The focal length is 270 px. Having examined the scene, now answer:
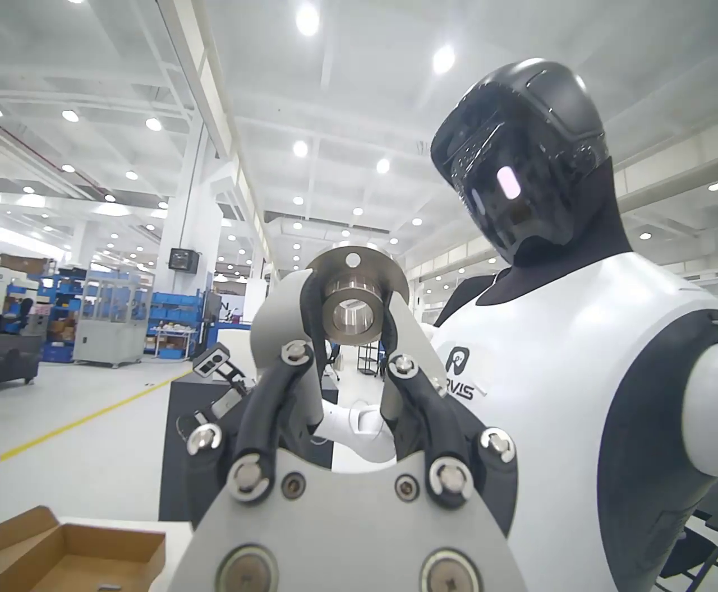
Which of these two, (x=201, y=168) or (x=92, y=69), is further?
(x=201, y=168)

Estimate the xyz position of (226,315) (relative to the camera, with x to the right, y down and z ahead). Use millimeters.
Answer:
(-3366, 423, 7259)

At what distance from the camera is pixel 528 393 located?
8.41 inches

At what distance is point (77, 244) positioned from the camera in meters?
5.838

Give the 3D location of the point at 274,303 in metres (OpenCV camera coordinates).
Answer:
(-0.030, 0.001, 0.105)

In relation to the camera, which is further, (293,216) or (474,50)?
(293,216)

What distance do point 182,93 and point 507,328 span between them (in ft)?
18.469

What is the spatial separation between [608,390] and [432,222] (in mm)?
7427

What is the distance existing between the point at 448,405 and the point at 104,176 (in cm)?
816.8

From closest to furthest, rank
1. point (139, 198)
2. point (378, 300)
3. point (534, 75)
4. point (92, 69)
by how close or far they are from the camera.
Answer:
point (378, 300) → point (534, 75) → point (92, 69) → point (139, 198)

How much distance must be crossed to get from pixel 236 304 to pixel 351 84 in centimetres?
584.7

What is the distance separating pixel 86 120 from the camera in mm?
4310

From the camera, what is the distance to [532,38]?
3166mm

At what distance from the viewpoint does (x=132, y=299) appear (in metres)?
5.253

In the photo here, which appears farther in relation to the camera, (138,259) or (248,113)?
(138,259)

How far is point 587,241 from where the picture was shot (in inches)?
11.23

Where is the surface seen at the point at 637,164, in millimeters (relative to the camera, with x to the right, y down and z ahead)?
(5382, -2540, 4526)

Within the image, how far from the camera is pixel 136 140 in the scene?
193.30 inches

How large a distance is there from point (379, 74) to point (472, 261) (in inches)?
202.30

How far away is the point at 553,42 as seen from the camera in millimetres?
3156

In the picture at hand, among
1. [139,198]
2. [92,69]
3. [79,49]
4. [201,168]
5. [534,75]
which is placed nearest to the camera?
[534,75]

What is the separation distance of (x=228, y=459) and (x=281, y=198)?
24.382 ft

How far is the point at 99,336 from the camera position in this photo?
473.6 cm
